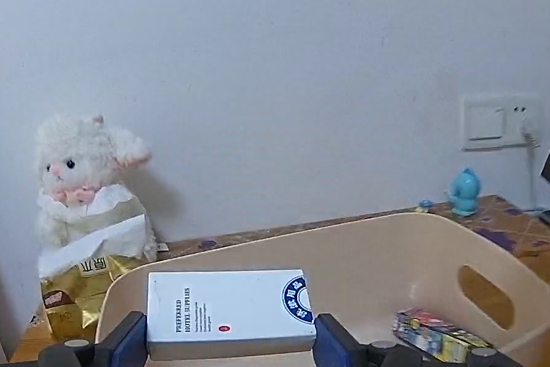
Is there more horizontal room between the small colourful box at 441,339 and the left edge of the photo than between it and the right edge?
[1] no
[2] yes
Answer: 2
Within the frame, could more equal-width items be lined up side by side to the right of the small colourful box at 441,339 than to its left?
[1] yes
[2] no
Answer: 2
